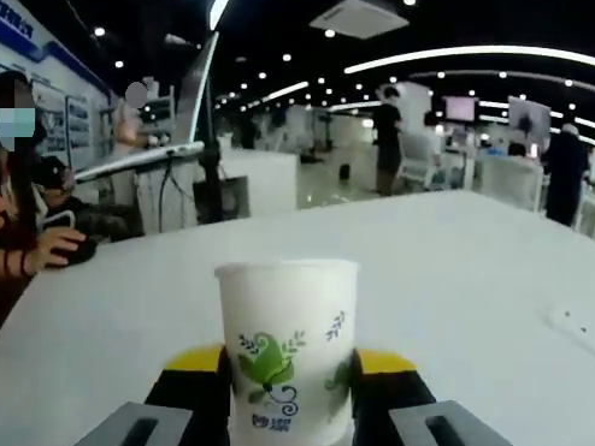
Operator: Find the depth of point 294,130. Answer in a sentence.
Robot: From the viewpoint of this photo, point 294,130 is 4.765 meters away.
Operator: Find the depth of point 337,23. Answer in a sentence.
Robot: From the viewpoint of this photo, point 337,23 is 2.496 meters away.
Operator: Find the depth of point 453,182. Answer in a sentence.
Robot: From the viewpoint of this photo, point 453,182 is 2.866 meters away.
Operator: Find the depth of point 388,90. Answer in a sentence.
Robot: From the viewpoint of this photo, point 388,90 is 3.045 meters away.
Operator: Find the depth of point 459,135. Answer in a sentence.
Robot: From the viewpoint of this photo, point 459,135 is 2.701 meters away.
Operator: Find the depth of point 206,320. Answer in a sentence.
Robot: From the viewpoint of this photo, point 206,320 is 0.201 meters away.
